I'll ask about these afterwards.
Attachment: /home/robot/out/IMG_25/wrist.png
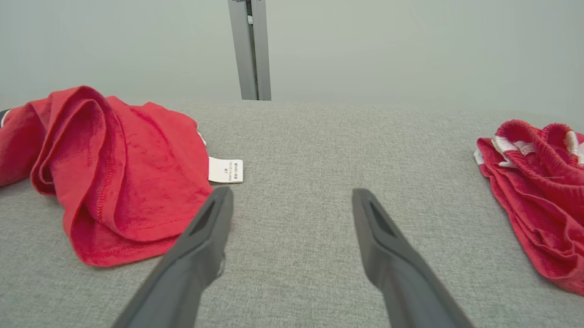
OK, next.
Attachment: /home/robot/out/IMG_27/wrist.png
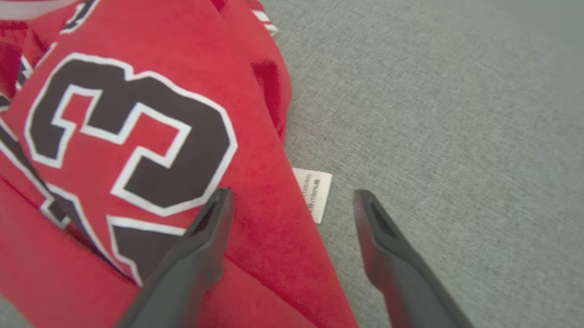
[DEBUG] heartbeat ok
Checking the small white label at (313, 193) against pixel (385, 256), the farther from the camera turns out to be the small white label at (313, 193).
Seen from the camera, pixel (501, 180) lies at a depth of 0.16 metres.
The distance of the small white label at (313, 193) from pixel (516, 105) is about 0.14 metres.
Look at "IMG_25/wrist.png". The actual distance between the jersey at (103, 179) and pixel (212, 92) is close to 0.59 metres.
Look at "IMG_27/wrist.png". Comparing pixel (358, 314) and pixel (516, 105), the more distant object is pixel (516, 105).
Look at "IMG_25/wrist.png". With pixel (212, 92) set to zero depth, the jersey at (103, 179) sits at -0.55 metres.
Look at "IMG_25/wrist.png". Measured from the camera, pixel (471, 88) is 0.70 metres away.
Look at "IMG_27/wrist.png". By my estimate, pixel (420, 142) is 0.17 metres from the camera.
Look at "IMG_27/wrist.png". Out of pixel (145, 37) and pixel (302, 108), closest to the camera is pixel (145, 37).
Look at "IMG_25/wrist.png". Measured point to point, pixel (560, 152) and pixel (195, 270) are 0.30 metres apart.
